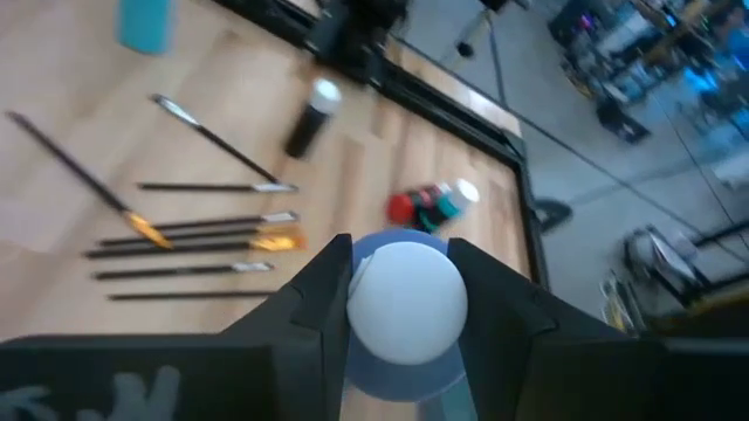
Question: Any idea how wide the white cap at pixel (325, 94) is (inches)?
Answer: Roughly 1.2 inches.

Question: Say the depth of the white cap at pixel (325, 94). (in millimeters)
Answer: It's 385 millimeters away.

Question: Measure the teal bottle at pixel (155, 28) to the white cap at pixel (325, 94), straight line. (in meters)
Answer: Straight line: 0.200 meters.

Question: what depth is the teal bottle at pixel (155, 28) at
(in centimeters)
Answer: 39.9 centimeters, roughly.

